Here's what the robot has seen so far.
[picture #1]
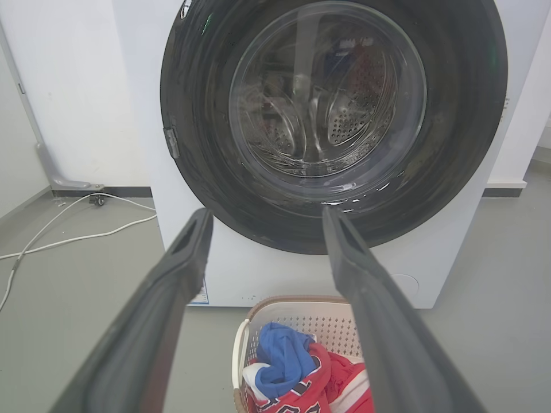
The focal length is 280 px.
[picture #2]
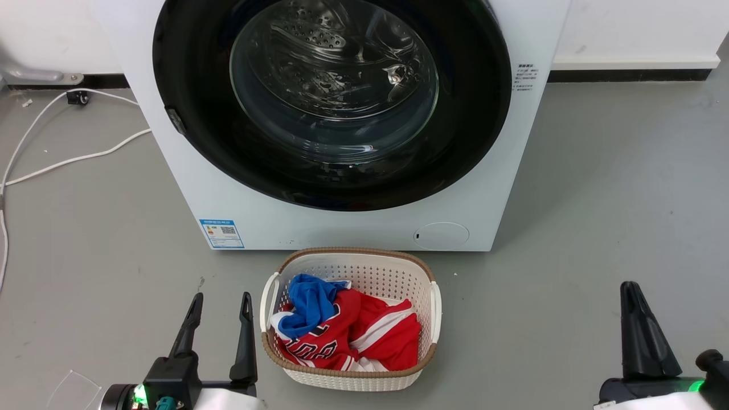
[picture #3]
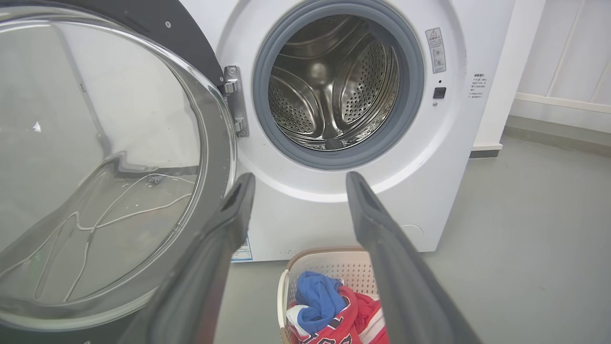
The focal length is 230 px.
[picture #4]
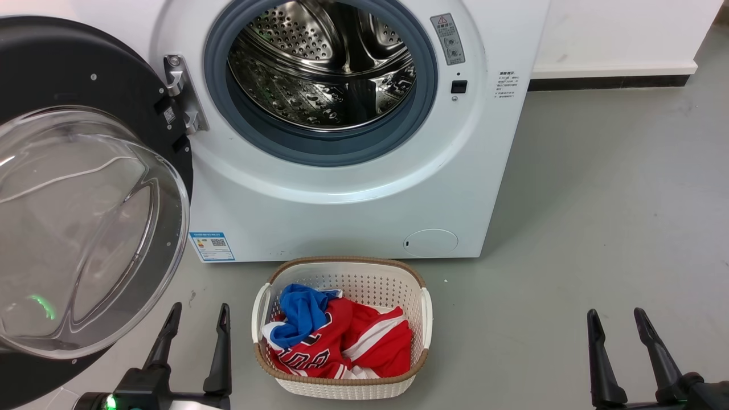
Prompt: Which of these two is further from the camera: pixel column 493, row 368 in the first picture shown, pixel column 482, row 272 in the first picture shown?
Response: pixel column 482, row 272 in the first picture shown

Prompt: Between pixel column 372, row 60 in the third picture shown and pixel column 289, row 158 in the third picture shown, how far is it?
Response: 478 millimeters

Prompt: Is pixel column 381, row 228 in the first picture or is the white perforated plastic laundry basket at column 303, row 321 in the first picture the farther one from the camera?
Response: the white perforated plastic laundry basket at column 303, row 321 in the first picture

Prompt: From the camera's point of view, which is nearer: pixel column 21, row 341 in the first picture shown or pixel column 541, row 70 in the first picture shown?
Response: pixel column 21, row 341 in the first picture shown

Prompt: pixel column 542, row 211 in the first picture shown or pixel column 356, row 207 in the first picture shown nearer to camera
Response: pixel column 356, row 207 in the first picture shown

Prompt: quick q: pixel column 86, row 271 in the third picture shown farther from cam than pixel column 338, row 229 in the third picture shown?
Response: no

